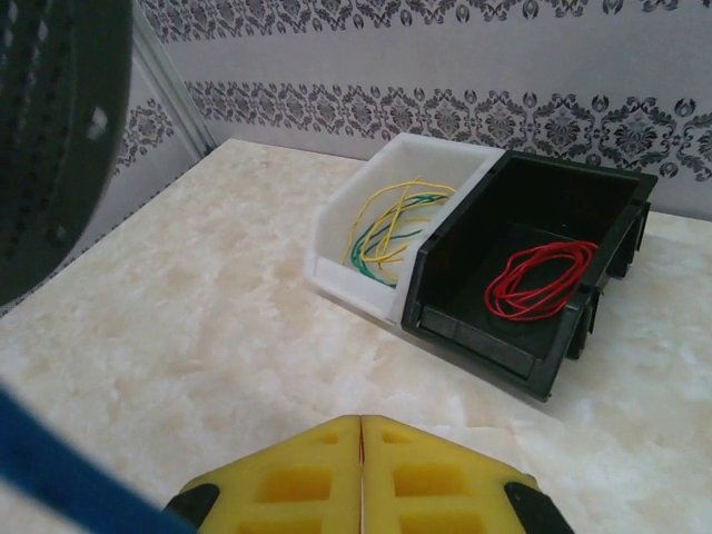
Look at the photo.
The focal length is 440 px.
> Would a small pan to the right move the black bin at [532, 200] closer to the edge of the picture?
no
> If this image were displayed mirrored, would the black bin at [532, 200] show up on the right or left half?
left
